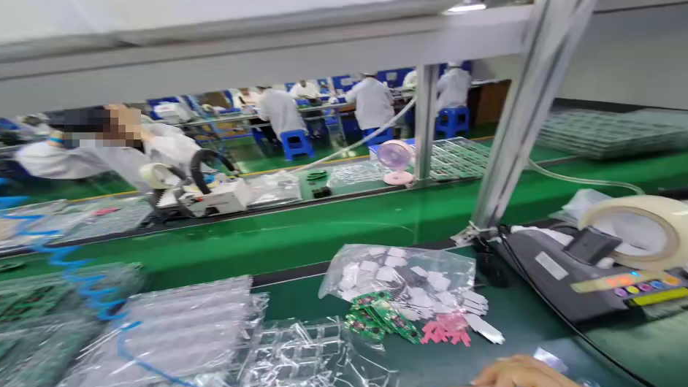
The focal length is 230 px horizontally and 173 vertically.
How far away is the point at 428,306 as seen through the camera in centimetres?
36.6

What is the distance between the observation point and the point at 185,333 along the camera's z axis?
0.379 meters

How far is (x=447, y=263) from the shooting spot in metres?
0.436

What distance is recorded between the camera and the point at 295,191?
90.0 cm

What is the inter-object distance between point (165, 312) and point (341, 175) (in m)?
0.752

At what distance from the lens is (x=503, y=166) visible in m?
0.363

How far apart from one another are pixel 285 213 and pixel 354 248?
44.2 centimetres

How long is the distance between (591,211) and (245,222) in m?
0.943

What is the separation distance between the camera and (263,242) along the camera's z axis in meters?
0.921

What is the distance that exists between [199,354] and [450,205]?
858 millimetres

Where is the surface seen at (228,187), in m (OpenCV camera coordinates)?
(-0.369, -0.022, 0.807)

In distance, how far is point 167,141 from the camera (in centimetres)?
109.6

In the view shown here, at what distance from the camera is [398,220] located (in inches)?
36.12

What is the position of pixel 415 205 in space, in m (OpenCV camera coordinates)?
(0.282, 0.064, 0.871)

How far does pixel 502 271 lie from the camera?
0.408m

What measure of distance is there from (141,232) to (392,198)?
869 millimetres

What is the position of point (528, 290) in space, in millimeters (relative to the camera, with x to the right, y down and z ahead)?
(352, 245, 381)
